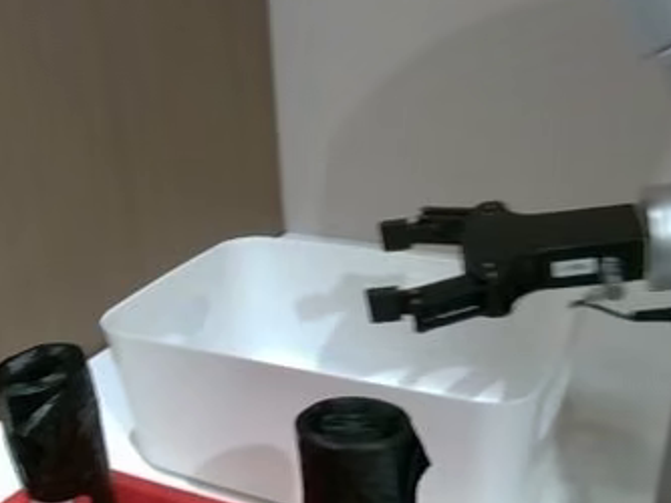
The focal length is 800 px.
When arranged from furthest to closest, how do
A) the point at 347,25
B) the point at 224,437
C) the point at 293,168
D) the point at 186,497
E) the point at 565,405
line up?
the point at 293,168 > the point at 347,25 > the point at 565,405 > the point at 224,437 > the point at 186,497

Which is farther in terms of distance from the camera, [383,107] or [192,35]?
[383,107]

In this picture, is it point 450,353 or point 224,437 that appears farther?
point 450,353

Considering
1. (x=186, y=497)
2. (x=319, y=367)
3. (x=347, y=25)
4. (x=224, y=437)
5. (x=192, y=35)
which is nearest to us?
(x=186, y=497)

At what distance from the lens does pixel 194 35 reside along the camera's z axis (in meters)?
0.837

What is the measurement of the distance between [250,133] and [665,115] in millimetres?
452

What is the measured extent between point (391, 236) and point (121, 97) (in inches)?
14.46

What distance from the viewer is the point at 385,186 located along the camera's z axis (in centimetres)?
96.3

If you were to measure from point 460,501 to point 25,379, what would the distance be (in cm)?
25.0

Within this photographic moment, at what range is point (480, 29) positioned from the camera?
862 millimetres

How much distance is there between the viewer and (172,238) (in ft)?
2.733

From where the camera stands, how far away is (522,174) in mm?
890

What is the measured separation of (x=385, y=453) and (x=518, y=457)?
0.167 meters

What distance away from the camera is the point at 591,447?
0.574 m

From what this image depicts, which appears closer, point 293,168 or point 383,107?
point 383,107

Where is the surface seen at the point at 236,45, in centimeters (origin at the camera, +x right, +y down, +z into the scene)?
(-11.0, -22.7, 90.7)

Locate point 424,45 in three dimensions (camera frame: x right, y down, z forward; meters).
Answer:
(0.097, -0.223, 0.893)

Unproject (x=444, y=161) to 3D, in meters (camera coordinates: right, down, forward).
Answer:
(0.124, -0.101, 0.924)

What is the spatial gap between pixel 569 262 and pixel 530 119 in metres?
0.478

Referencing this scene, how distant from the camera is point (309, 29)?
0.947 meters

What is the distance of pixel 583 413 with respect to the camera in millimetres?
617

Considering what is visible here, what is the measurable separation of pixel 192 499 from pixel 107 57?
0.453 meters

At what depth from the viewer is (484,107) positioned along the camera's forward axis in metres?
0.885
